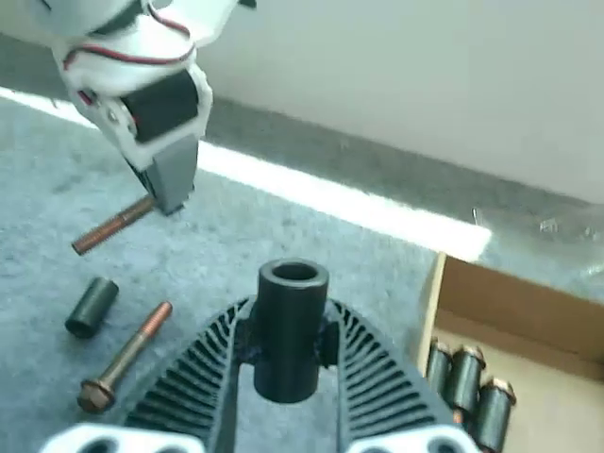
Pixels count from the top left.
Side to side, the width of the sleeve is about 2.0 cm.
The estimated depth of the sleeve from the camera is 11.4 cm.
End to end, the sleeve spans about 4.0 cm.
